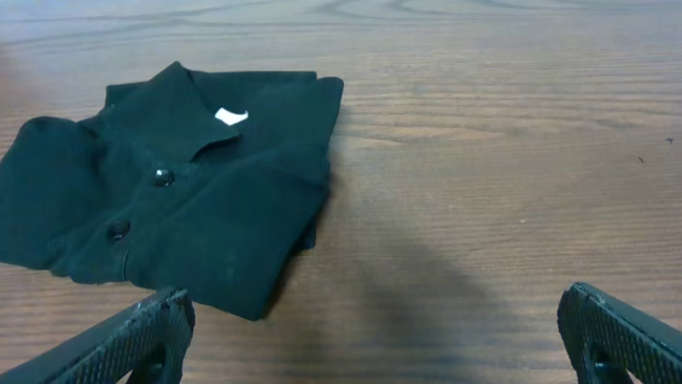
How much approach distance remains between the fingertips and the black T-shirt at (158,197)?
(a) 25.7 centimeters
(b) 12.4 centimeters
b
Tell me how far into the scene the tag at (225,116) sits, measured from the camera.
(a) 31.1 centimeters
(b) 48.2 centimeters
a
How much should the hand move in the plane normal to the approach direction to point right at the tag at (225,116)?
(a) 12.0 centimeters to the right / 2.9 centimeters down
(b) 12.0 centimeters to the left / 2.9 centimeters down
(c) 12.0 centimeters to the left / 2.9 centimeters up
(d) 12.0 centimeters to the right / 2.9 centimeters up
b
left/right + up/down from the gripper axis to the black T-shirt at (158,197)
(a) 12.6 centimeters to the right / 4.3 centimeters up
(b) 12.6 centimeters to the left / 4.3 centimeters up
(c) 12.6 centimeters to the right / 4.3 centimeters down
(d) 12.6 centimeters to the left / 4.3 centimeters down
d
